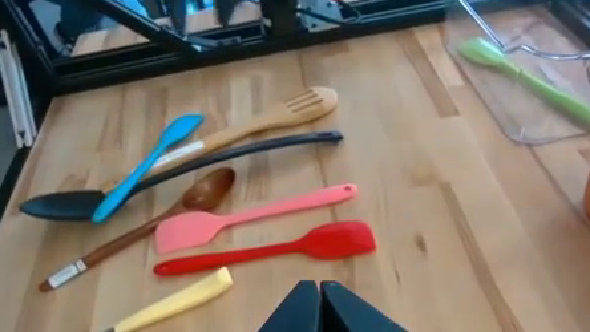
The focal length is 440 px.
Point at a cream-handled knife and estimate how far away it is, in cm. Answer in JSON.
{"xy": [121, 324], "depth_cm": 37.6}
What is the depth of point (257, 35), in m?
0.643
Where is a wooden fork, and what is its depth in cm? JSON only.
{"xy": [259, 120], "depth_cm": 52.2}
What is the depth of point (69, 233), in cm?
46.5
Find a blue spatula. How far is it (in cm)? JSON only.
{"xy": [149, 161], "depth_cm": 49.0}
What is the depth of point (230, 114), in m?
0.552
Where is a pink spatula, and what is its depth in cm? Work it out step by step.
Position in the image: (247, 215)
Endpoints: (156, 237), (355, 193)
Apparent span = sqrt((355 - 156)**2 + (237 - 193)**2) = 204 px
True span ~ 20.4 cm
Distance = focal length * true span / apparent span = 440 * 20.4 / 204 = 44.0 cm
